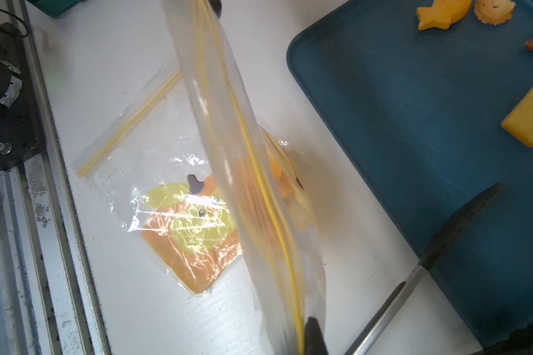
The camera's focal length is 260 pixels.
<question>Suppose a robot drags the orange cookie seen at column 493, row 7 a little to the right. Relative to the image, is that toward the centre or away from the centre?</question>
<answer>Away from the centre</answer>
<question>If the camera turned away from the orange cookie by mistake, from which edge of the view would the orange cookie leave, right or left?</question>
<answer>Right</answer>
